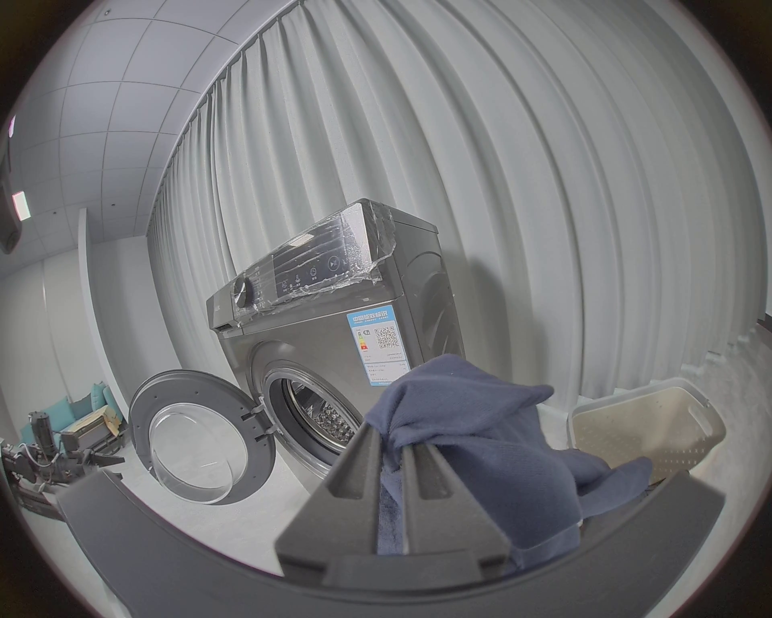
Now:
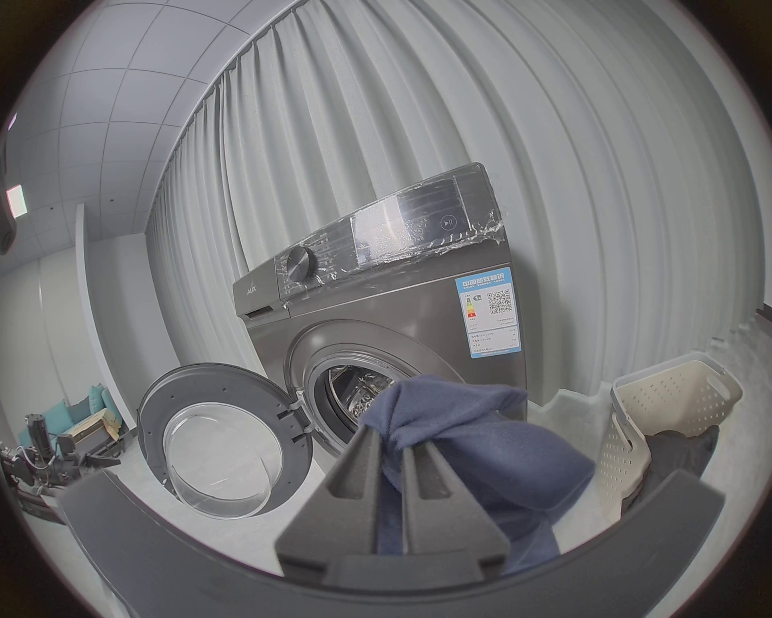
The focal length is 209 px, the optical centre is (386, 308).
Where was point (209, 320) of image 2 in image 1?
[204, 322]
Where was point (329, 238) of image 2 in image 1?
[260, 272]
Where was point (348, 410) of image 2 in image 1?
[308, 416]
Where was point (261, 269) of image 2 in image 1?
[224, 290]
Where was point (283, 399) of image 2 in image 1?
[246, 403]
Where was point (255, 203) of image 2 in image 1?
[241, 214]
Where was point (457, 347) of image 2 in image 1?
[358, 374]
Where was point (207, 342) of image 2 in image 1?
[204, 344]
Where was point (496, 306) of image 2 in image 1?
[384, 341]
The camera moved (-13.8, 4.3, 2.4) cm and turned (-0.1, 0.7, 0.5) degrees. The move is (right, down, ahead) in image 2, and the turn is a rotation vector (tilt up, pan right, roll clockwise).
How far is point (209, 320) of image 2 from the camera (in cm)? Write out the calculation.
Same point in image 1: (204, 322)
Lens distortion: too large to triangulate
Estimated depth ≈ 156.9 cm
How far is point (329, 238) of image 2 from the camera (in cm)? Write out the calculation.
Same point in image 1: (260, 272)
Lens distortion: too large to triangulate
Estimated depth ≈ 30.1 cm
